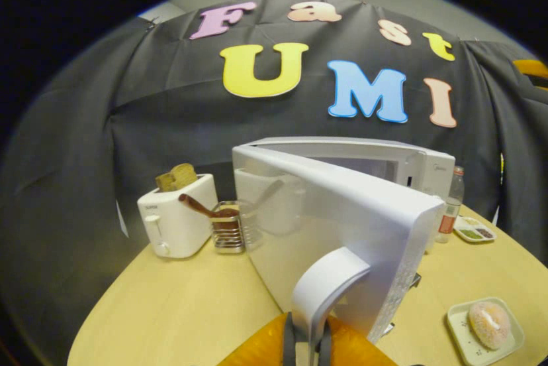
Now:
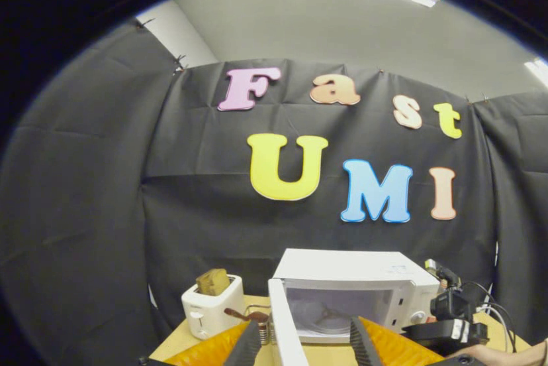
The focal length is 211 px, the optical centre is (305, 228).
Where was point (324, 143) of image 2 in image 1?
[304, 47]
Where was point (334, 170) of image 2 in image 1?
[317, 70]
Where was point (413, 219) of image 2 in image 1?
[410, 121]
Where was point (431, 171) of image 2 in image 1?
[426, 80]
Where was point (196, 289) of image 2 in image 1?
[157, 191]
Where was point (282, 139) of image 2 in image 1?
[257, 47]
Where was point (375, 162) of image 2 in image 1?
[363, 65]
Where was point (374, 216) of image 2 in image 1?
[367, 113]
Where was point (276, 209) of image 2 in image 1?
[252, 108]
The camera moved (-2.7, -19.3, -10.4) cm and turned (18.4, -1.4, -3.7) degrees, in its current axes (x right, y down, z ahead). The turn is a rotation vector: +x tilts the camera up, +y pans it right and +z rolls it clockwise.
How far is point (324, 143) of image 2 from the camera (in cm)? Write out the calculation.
Same point in image 1: (304, 47)
Lens distortion: too large to triangulate
Depth ≈ 91.5 cm
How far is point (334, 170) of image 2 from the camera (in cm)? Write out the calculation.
Same point in image 1: (317, 70)
Lens distortion: too large to triangulate
Depth ≈ 94.0 cm
